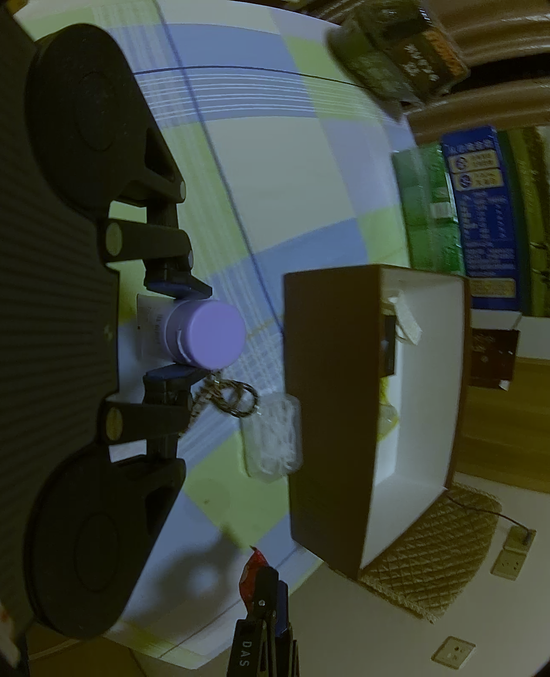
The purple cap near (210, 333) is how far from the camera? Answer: The depth is 11.8 cm.
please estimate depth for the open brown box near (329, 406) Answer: I'd say 28.8 cm.
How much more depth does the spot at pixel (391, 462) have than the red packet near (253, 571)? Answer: 29.0 cm more distance.
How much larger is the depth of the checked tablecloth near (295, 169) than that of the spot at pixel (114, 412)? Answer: Around 26.8 cm, I think.
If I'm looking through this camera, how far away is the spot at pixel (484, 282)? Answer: About 40.6 cm from the camera.
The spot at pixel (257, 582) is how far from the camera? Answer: It's 19.6 cm away.
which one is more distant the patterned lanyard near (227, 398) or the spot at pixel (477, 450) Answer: My answer is the spot at pixel (477, 450).
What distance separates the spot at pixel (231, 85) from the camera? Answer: Its depth is about 26.3 cm.
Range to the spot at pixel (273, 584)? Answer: Maybe 19.5 cm.
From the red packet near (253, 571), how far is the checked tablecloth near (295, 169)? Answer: Close to 41.2 cm.
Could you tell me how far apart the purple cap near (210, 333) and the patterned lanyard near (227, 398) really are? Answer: approx 19.0 cm
